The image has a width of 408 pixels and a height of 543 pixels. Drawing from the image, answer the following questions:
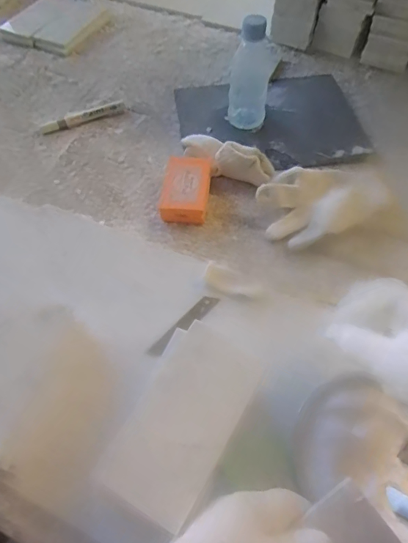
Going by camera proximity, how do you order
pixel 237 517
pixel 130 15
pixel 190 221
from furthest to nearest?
pixel 130 15 → pixel 190 221 → pixel 237 517

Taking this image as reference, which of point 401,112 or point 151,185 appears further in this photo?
point 401,112

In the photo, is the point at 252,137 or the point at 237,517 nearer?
the point at 237,517

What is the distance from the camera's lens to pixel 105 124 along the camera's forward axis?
27.93 inches

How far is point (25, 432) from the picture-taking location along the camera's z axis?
383mm

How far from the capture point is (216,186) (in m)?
0.623

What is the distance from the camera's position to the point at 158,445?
0.328 m

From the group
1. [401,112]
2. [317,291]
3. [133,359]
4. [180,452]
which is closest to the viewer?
[180,452]

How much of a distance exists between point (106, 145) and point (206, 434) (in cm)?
49.9

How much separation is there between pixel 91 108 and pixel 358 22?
18.32 inches

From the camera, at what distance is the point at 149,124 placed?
0.712 meters

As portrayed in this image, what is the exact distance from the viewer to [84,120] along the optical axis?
2.323ft

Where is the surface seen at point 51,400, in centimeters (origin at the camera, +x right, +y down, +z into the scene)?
(-14.4, 12.2, 40.3)

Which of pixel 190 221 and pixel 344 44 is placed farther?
pixel 344 44

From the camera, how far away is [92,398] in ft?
1.416

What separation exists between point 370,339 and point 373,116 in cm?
50.9

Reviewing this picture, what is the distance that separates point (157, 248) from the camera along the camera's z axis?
1.844 ft

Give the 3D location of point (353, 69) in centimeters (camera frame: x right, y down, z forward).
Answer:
(26.6, -36.0, 78.7)

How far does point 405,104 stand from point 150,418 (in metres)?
0.658

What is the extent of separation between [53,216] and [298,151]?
0.371 m

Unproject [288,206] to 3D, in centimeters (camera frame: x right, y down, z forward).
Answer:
(11.1, -8.6, 57.8)

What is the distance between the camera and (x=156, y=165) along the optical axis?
25.67 inches

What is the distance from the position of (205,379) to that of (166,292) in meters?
0.174
